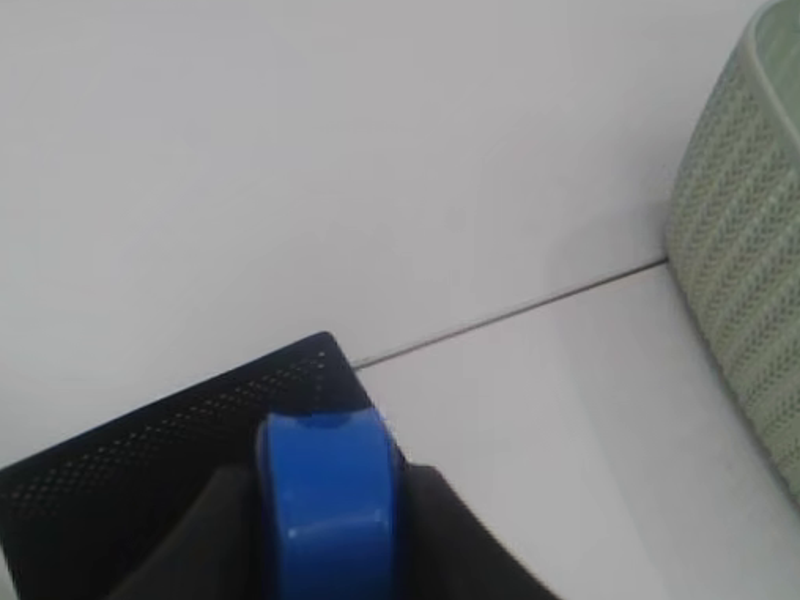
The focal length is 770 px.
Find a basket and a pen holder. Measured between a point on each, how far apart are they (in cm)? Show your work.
Basket: pixel (755, 266), depth ≈ 23.5 cm
Pen holder: pixel (147, 454), depth ≈ 14.5 cm
Offset across the image ≈ 16.9 cm
Depth offset = 23.5 − 14.5 = 9.0 cm
Straight-line distance = √(offset across the image² + depth offset²) = √(16.9² + 9.0²) = 19.1 cm
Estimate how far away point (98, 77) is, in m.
0.330
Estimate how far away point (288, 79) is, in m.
0.337
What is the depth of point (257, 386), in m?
0.152
